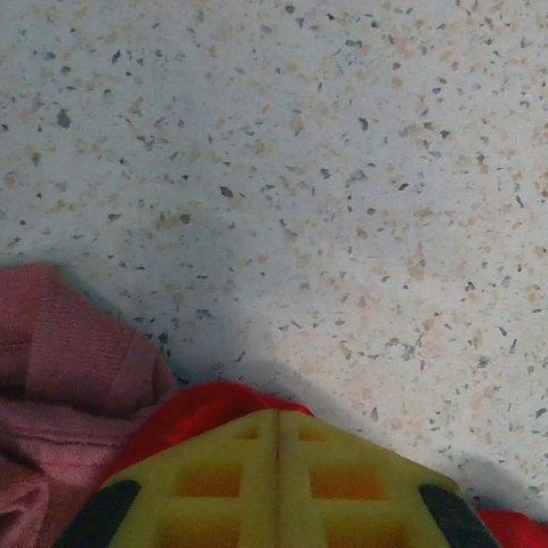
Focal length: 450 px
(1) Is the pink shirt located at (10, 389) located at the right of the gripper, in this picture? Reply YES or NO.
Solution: NO.
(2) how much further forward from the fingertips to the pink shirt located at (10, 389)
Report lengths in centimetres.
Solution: 1.3 centimetres.
